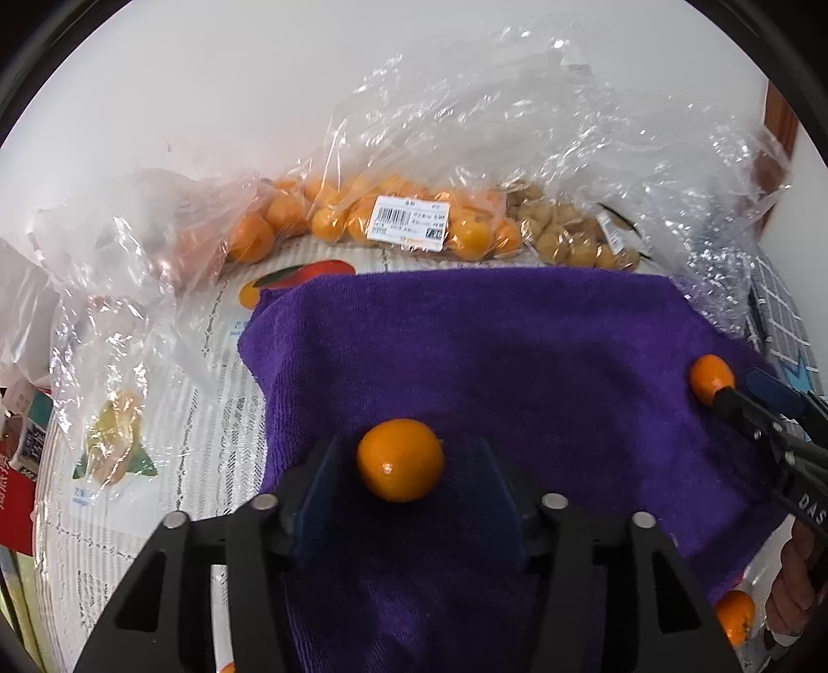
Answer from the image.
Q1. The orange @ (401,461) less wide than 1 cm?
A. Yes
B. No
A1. B

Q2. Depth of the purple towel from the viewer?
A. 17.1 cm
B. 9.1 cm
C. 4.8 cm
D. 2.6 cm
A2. A

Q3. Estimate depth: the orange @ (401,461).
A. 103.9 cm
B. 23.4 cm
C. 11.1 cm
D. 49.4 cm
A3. C

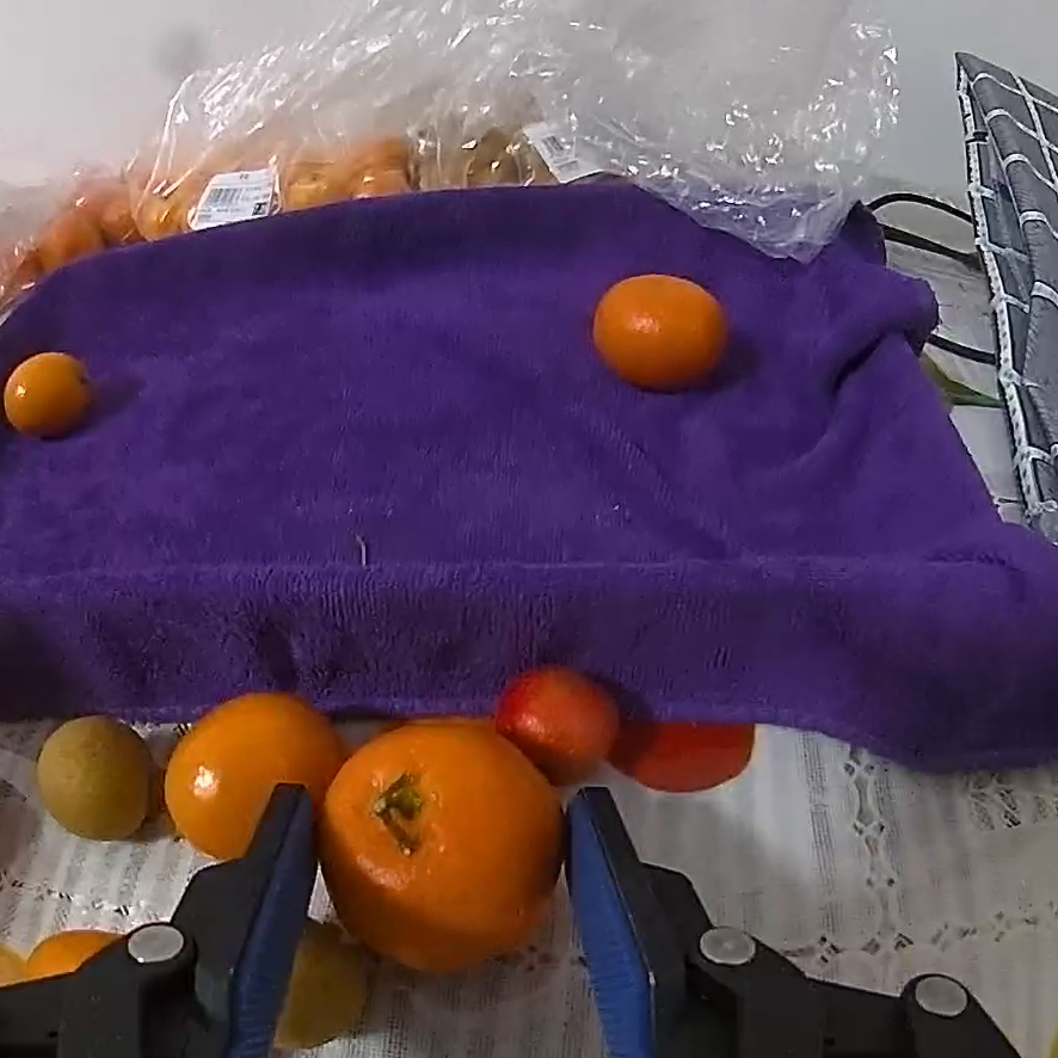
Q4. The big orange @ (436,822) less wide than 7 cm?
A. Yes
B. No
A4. A

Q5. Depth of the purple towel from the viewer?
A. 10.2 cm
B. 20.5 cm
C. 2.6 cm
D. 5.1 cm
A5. B

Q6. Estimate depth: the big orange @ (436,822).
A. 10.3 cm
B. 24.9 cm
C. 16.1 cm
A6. A

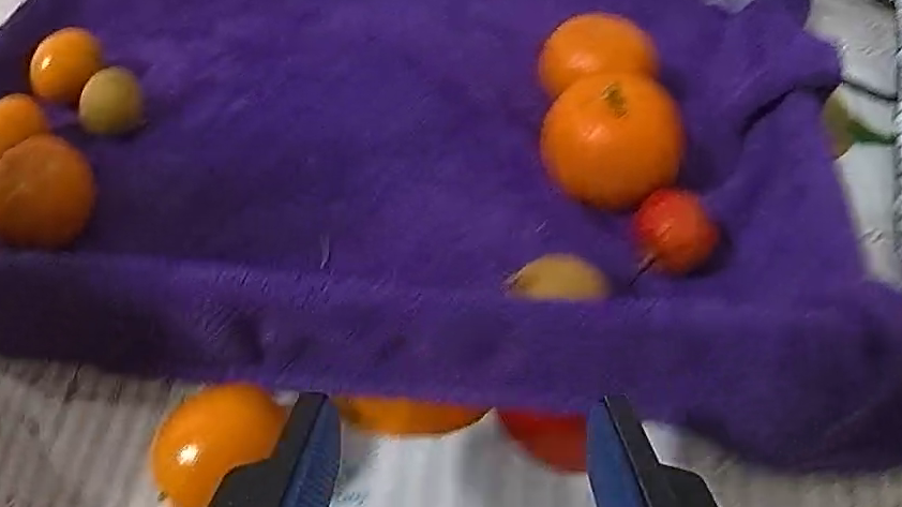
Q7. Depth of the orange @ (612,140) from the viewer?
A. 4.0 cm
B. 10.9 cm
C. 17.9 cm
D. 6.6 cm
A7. C

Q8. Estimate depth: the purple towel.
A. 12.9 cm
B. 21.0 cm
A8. B

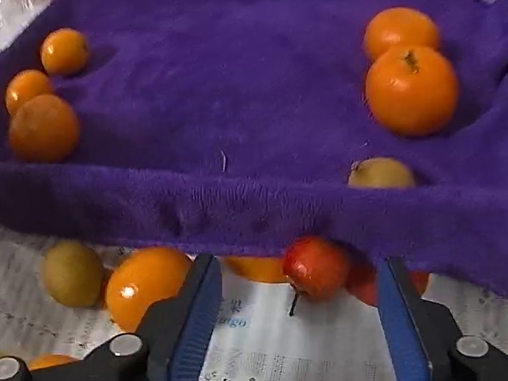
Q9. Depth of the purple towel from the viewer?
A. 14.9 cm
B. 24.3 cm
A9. B

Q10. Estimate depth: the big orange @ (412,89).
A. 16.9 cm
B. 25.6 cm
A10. A

